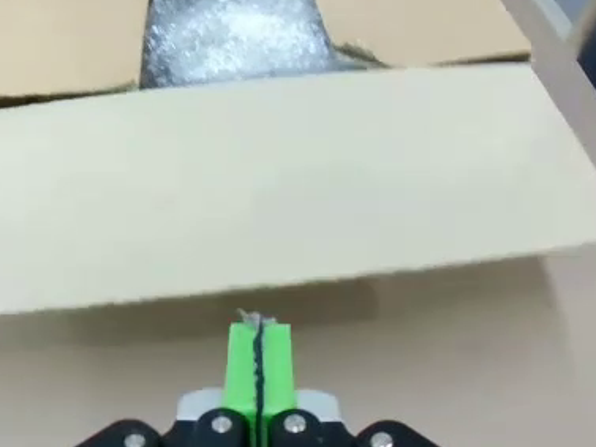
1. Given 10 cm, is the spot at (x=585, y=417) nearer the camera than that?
No
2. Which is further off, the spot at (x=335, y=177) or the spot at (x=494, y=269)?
The spot at (x=494, y=269)
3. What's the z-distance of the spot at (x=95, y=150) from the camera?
Approx. 25.8 cm
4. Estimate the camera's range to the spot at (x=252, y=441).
Approx. 11.1 cm
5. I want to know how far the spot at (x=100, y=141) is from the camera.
Approx. 26.2 cm
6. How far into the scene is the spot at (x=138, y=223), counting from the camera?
Approx. 23.3 cm
